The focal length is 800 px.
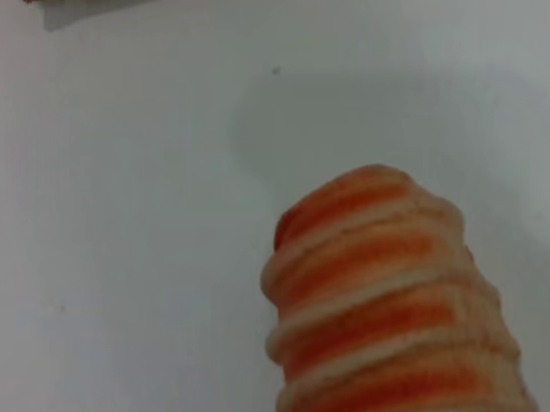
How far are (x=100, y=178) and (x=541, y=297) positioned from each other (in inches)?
5.99

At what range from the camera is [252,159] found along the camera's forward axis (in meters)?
0.270

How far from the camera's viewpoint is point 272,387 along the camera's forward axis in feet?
0.779

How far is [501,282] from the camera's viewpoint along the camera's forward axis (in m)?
0.232

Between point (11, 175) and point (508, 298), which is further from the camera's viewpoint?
point (11, 175)

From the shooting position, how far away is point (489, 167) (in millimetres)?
247

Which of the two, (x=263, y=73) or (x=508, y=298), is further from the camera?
(x=263, y=73)

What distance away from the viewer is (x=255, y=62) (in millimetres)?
286

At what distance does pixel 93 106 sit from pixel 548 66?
0.524 feet

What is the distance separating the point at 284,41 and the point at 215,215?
6.9 cm

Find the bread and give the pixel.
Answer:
(402, 350)

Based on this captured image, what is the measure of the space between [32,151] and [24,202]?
0.068 ft

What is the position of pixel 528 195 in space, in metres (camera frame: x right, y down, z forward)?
(0.075, -0.003, 0.240)

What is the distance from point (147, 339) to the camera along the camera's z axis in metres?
0.255

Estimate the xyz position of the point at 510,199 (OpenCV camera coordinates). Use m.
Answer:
(0.070, -0.002, 0.241)

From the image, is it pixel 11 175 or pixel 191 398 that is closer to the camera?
pixel 191 398

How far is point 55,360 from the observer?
26.0 cm

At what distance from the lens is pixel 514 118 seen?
0.823 feet
